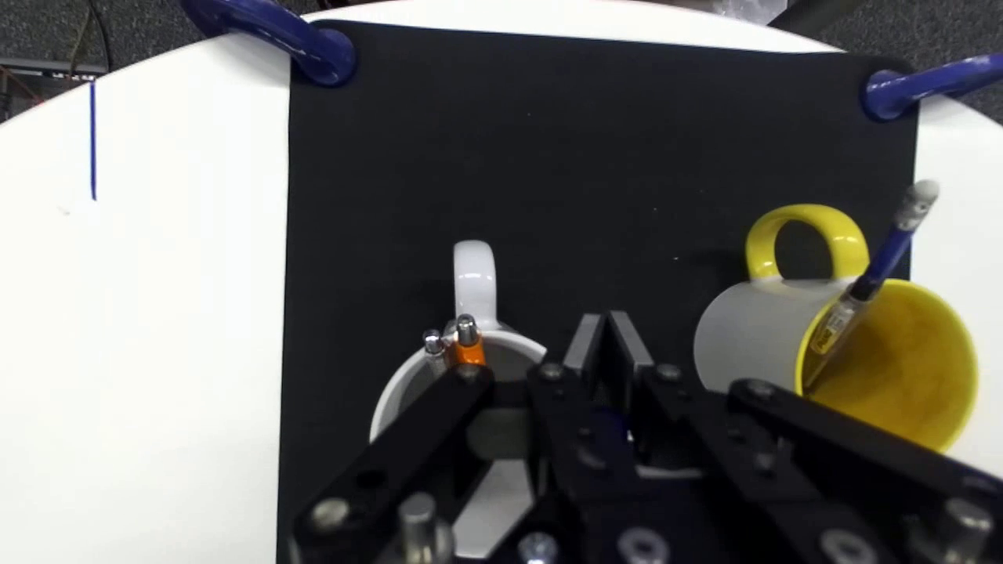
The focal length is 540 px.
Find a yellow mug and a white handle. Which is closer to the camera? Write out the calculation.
Yellow mug: at (899, 382), depth ≈ 26.0 cm
White handle: at (475, 288), depth ≈ 22.1 cm
Depths: 22.1 < 26.0
Closer: white handle
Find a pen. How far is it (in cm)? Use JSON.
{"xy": [844, 314], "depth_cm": 20.8}
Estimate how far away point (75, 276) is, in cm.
29.2
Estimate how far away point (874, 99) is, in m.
0.318
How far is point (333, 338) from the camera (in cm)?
30.1
